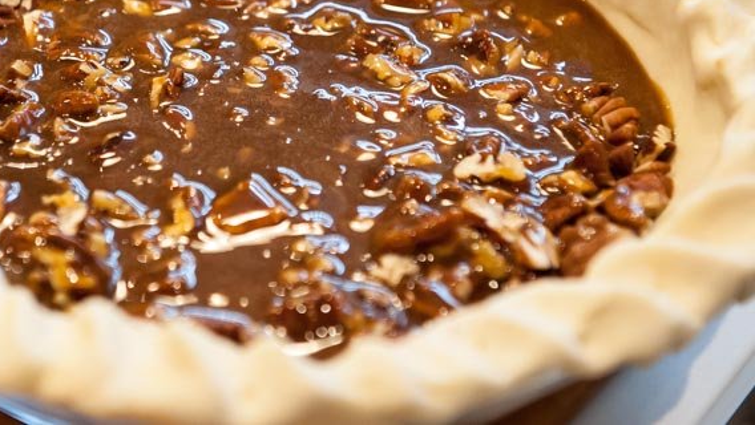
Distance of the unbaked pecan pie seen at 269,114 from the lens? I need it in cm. I'd say 44.9 cm.
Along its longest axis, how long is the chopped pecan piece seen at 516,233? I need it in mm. 26 mm or so.
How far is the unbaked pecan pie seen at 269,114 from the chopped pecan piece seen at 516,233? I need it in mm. That's roughly 71 mm.
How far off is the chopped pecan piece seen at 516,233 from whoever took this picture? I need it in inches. Estimated at 16.4 in.
